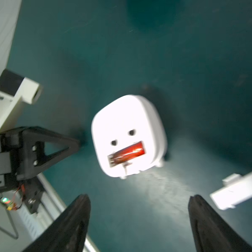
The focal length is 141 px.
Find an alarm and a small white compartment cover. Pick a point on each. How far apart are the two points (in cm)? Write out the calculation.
Alarm: pixel (127, 122), depth ≈ 17.8 cm
Small white compartment cover: pixel (242, 189), depth ≈ 15.1 cm
Difference in the image plane ≈ 14.1 cm
Depth difference = 17.8 - 15.1 = 2.7 cm
Total distance = √(difference in the image plane² + depth difference²) = √(14.1² + 2.7²) = 14.4 cm
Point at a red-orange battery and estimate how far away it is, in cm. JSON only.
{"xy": [128, 155], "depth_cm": 17.6}
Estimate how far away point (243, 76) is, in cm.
15.8
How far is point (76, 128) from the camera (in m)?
0.278
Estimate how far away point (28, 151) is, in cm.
19.8
